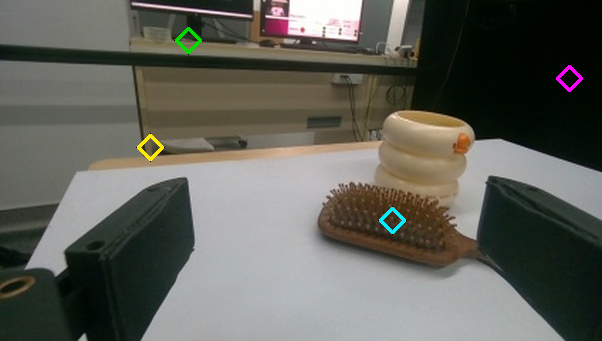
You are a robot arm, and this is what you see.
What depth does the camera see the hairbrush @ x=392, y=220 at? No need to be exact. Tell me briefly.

1 ft or so.

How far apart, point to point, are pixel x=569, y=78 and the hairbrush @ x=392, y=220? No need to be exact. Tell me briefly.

Approximately 5 ft.

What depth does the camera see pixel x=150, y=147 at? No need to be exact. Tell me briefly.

Roughly 5 ft from the viewpoint.

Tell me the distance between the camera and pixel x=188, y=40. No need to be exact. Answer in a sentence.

I'd estimate 4 ft.

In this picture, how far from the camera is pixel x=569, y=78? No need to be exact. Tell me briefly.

Depth: 4 ft.

